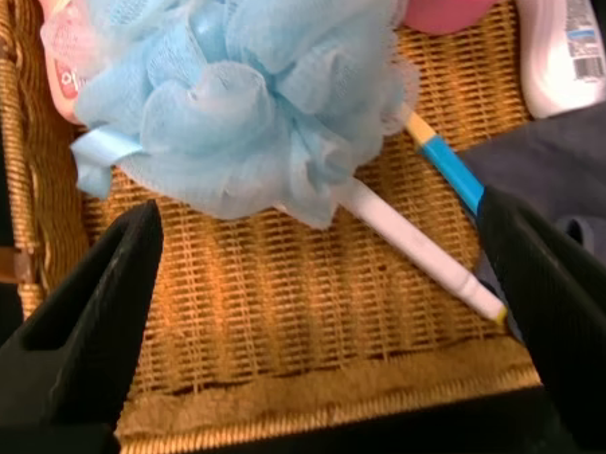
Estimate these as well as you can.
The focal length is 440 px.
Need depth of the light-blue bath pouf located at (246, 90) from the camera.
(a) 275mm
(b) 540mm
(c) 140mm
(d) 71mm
c
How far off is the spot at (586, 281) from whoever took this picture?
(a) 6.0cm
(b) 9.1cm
b
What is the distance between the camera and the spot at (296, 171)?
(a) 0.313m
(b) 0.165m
b
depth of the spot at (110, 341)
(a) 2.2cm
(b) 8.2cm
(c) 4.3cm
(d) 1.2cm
b
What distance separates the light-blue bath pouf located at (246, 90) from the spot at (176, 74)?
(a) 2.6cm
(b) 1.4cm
a
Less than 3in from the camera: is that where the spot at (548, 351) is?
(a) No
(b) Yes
a
